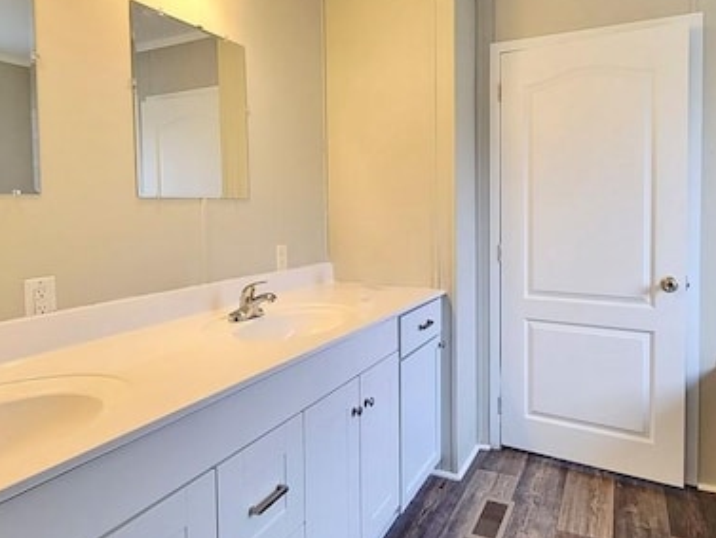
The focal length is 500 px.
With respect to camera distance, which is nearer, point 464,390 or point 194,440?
point 194,440

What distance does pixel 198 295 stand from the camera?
179 centimetres

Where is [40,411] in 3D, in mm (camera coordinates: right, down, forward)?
(-654, 290, 1112)

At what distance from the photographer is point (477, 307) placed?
8.07 ft

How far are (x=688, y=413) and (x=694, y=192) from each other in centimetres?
95

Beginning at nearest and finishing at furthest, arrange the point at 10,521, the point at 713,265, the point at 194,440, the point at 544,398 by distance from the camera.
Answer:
the point at 10,521 → the point at 194,440 → the point at 713,265 → the point at 544,398

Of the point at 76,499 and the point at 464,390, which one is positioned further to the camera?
the point at 464,390

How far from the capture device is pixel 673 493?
6.95 ft

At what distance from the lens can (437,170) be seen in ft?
7.13

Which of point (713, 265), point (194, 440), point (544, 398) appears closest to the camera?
point (194, 440)

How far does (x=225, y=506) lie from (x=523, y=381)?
1709 mm

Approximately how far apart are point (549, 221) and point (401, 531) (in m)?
1.45

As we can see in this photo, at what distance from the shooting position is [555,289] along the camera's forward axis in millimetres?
2309

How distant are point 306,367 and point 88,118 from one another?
942 millimetres

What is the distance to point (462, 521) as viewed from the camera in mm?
2018

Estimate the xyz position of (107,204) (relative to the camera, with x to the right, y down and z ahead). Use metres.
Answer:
(-0.73, -0.20, 1.51)

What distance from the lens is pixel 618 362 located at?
86.5 inches

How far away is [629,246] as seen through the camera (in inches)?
82.7

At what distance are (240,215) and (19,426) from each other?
1.07 meters

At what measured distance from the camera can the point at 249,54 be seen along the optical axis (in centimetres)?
199

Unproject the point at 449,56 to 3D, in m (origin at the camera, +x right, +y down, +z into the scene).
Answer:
(0.41, -0.94, 2.09)

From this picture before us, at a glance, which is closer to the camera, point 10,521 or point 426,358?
point 10,521

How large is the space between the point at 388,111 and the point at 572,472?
1.89 metres
